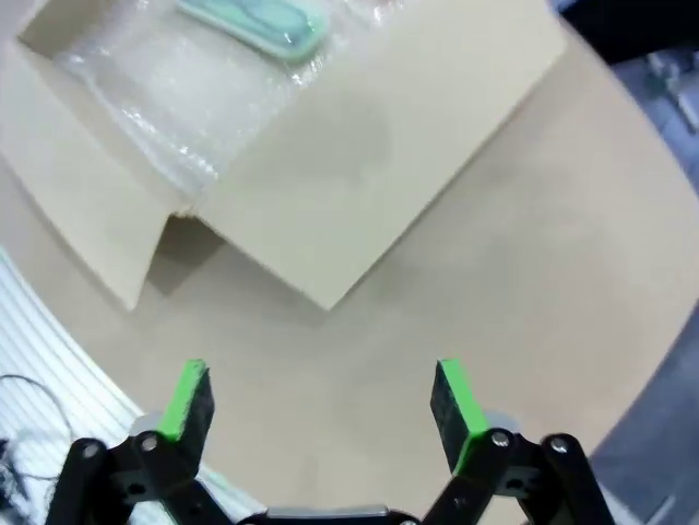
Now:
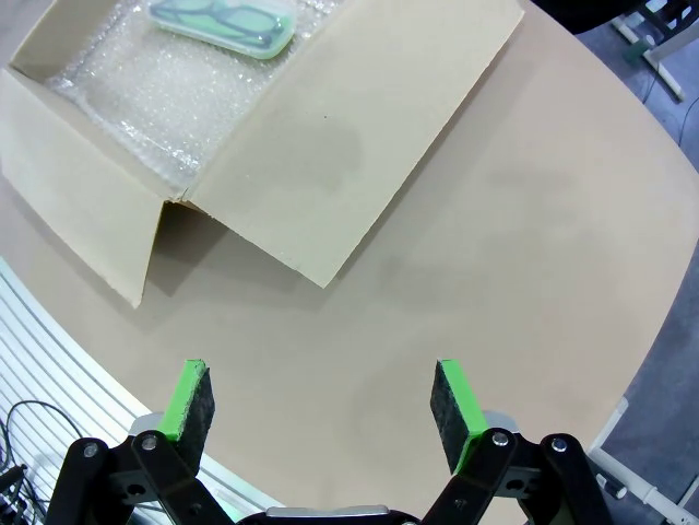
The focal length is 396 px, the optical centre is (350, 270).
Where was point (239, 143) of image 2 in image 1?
[256, 158]
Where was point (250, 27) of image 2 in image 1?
[278, 23]
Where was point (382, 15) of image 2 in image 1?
[423, 32]
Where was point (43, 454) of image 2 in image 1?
[26, 429]
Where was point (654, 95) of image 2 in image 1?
[672, 125]
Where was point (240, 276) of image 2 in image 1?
[242, 286]
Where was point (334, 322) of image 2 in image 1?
[334, 343]
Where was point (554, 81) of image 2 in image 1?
[586, 116]
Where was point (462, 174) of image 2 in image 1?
[482, 205]
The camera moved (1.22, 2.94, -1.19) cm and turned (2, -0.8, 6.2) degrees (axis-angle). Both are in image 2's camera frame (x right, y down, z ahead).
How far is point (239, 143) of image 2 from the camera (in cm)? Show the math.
Match in image 1: (256, 158)
Lens distortion: too large to triangulate
Depth: about 24.5 cm
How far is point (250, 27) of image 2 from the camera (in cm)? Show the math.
Match in image 1: (278, 23)
Lens distortion: too large to triangulate
Depth: about 31.0 cm
